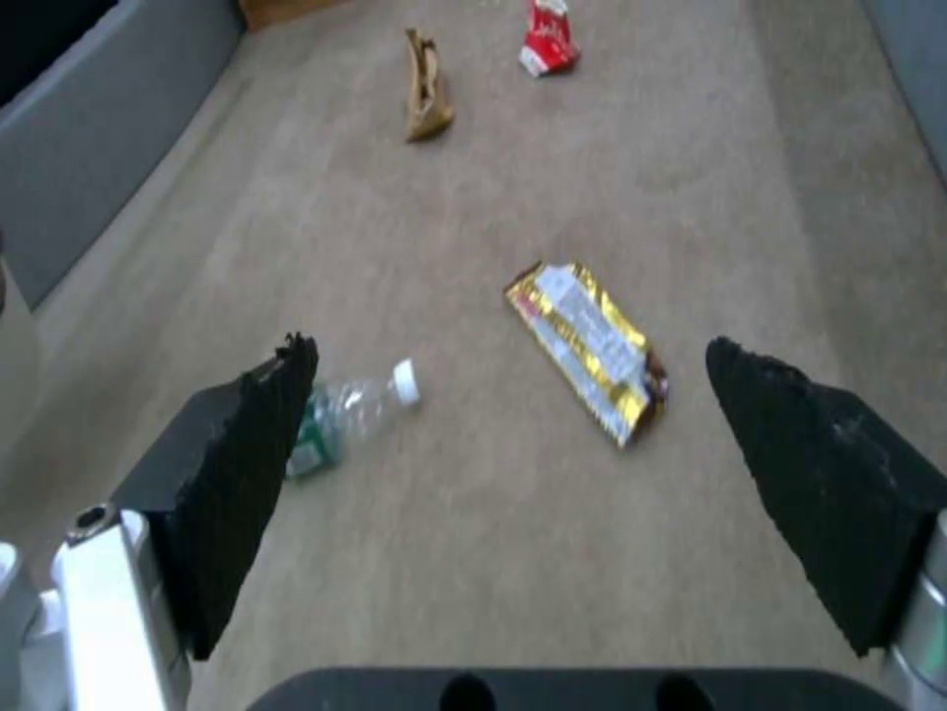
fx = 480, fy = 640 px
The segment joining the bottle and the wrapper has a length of 0.227 meters.
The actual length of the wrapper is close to 0.178 meters.
